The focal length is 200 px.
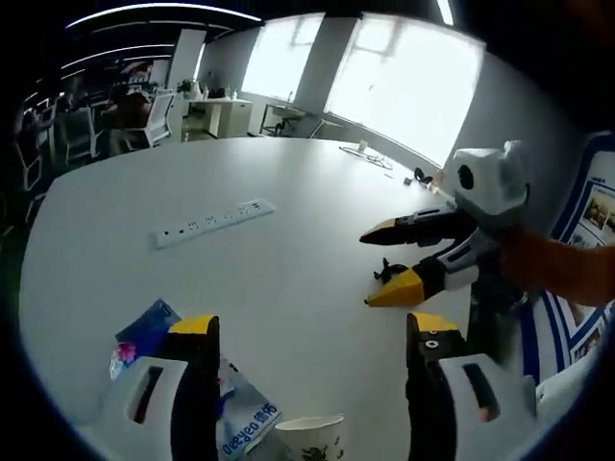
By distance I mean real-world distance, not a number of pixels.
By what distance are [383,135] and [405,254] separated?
213.7 centimetres

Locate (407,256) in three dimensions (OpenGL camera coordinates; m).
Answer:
(0.264, -0.079, -0.516)

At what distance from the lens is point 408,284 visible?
14.5cm

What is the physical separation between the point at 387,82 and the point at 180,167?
251.4cm

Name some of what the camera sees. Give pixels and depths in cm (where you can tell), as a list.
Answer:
- white power strip (213, 223): 39.2 cm
- black cable (389, 272)
- white table (288, 249): 40.4 cm
- blue packet (144, 335)
- flat white-and-blue wrapper (245, 428)
- paper cup (309, 440)

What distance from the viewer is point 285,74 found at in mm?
2762

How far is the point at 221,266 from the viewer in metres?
0.318

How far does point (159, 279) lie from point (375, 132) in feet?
8.437

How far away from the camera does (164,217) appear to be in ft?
1.161

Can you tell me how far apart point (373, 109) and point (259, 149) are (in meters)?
2.028

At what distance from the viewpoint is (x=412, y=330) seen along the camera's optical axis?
88mm

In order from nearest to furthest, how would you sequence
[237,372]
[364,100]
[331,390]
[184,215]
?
[237,372], [331,390], [184,215], [364,100]

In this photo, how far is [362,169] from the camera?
107.4 centimetres

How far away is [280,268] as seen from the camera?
1.172 ft

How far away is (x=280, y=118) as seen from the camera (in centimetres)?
274.6

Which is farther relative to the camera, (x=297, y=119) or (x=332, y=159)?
(x=297, y=119)

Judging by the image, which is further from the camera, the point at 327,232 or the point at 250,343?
the point at 327,232

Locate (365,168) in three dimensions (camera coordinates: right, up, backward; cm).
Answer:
(30.4, 34.9, -111.0)
